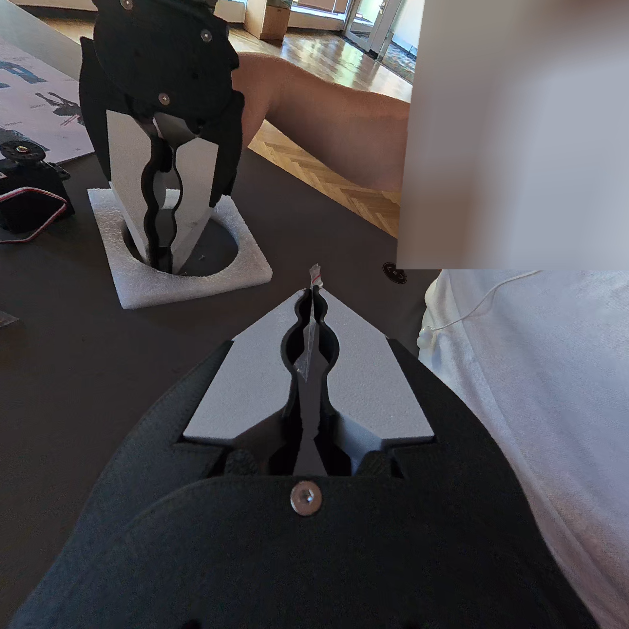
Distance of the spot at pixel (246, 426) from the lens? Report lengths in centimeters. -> 6.7 cm
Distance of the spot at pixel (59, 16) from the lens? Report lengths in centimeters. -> 250.2 cm
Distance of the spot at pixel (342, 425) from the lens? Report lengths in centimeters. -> 6.9 cm
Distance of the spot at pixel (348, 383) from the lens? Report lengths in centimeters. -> 7.9 cm
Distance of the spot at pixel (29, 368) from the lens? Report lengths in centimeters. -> 14.9 cm
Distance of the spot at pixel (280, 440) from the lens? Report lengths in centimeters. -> 7.3 cm
